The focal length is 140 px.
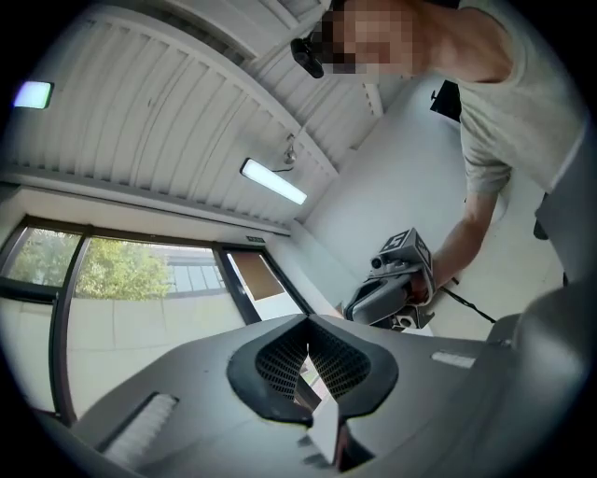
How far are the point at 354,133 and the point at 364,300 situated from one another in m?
3.213

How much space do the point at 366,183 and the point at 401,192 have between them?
0.640 meters

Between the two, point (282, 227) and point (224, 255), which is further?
point (282, 227)

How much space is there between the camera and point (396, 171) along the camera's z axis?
201.5cm

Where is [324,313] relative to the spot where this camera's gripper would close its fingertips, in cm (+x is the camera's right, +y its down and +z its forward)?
(31.0, 94.1, 164.3)

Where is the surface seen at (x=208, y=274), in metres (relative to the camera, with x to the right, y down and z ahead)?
(-1.045, 0.396, 1.415)

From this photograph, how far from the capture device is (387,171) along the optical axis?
210.9cm

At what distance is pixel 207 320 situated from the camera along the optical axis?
3.270 feet

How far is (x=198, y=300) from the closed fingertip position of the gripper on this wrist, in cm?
147.6

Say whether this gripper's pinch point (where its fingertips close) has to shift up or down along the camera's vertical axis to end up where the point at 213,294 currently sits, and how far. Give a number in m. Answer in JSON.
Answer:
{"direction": "down", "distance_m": 0.509}

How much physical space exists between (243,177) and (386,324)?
2104mm

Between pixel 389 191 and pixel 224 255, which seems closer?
pixel 224 255

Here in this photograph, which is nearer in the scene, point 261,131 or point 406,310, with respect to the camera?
point 406,310

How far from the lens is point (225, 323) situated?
3.546 feet

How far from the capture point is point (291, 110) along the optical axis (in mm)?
1515

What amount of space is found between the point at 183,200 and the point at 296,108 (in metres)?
1.907

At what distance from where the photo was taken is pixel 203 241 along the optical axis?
1696 mm

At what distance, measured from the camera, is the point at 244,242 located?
86.79 inches

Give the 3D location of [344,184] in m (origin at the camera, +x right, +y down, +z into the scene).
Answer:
(0.856, -1.065, 2.564)

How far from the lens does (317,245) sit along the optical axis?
8.449 ft

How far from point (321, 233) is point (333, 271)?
773 millimetres

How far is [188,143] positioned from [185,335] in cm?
183.3

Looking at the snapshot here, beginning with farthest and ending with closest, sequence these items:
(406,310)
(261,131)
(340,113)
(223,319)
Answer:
(340,113)
(261,131)
(223,319)
(406,310)

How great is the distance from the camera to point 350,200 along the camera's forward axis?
2463mm

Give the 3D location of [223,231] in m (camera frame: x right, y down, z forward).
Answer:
(-1.074, -0.102, 1.823)

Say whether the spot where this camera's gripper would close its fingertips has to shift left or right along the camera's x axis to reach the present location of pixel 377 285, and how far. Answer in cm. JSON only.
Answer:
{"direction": "right", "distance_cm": 11.3}

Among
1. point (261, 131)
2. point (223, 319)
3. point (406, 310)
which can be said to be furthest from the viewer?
point (261, 131)
